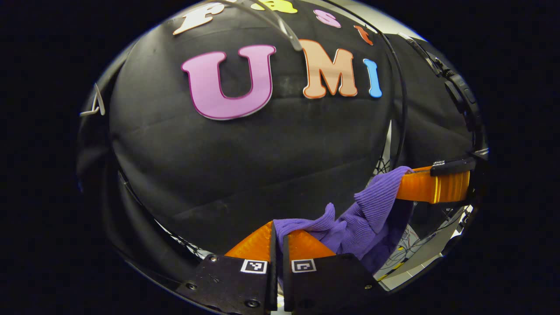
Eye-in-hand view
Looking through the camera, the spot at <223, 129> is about 0.38 meters away.
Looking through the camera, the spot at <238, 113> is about 0.38 meters away.
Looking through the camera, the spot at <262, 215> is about 0.54 meters away.
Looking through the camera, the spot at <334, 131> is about 0.53 meters away.
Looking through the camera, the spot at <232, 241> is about 0.53 meters away.
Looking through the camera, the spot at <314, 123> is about 0.48 meters away.
